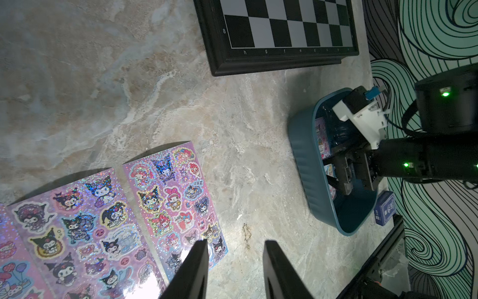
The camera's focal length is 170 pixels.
Prompt: What would it take, sideways and vertically, for the arm to point at the chessboard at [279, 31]?
(A) 7.0 cm left; 12.9 cm up
(B) 7.0 cm right; 12.9 cm up
(C) 7.0 cm right; 12.9 cm down
(D) 7.0 cm left; 12.9 cm down
Response: B

Prompt: What is the forward (approach-axis) distance from the jaw tips to the chessboard?
(A) 25.8 cm
(B) 12.3 cm
(C) 5.8 cm
Response: A

